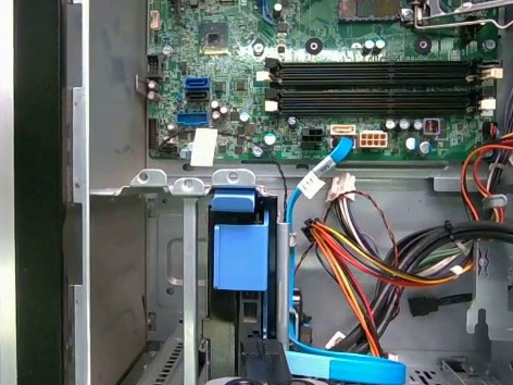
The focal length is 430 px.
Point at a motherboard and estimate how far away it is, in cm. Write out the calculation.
Pixel: (298, 37)
Edges: (148, 44), (498, 44)
Apparent size = 498 − 148 = 350 px
Physical size ≈ 24.3 cm
Depth = focal length × physical size ÷ apparent size = 430 × 24.3 ÷ 350 = 29.9 cm
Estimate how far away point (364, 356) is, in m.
0.206
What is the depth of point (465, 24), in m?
0.284
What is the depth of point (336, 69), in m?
0.297
